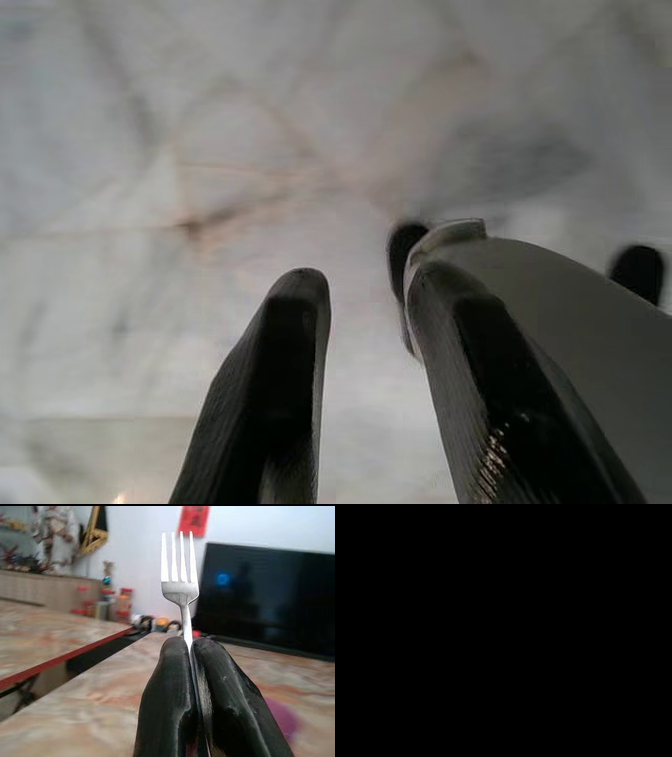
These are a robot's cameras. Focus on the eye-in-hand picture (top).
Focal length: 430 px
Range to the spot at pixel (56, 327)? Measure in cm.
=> 77.9 centimeters
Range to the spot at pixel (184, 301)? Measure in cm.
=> 68.7 centimeters
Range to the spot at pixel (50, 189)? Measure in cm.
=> 79.4 centimeters
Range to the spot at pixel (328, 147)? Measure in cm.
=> 63.4 centimeters
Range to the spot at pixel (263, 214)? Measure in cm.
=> 65.1 centimeters
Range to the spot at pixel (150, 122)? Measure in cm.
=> 72.3 centimeters
